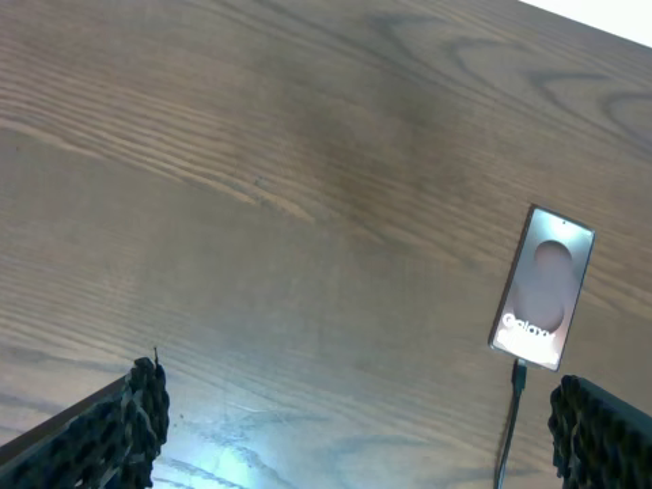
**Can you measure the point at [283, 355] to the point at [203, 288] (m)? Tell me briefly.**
Estimated: 0.102 m.

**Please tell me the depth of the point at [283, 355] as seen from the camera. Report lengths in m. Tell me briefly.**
Roughly 0.433 m from the viewpoint.

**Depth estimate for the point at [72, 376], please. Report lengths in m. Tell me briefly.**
About 0.423 m.

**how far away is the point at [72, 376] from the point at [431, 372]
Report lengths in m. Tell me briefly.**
Roughly 0.336 m in a straight line.

